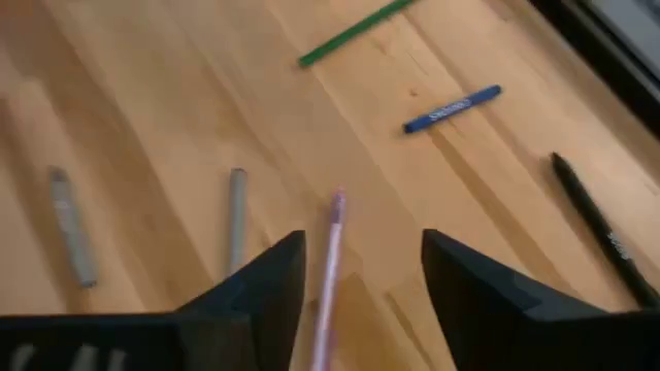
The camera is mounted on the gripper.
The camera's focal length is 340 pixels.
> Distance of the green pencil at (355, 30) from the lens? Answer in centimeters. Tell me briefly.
Along the camera's viewing axis, the green pencil at (355, 30) is 26.0 cm out.
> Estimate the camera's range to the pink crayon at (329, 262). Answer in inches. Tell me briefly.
The distance from the camera to the pink crayon at (329, 262) is 8.6 in.
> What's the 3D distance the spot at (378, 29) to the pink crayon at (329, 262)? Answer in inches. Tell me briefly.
distance from the spot at (378, 29) to the pink crayon at (329, 262) is roughly 7.2 in
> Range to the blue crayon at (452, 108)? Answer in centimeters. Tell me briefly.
The camera sees the blue crayon at (452, 108) at a depth of 24.3 cm.
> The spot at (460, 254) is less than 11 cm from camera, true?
yes
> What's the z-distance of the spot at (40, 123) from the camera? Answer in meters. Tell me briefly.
The depth of the spot at (40, 123) is 0.239 m.
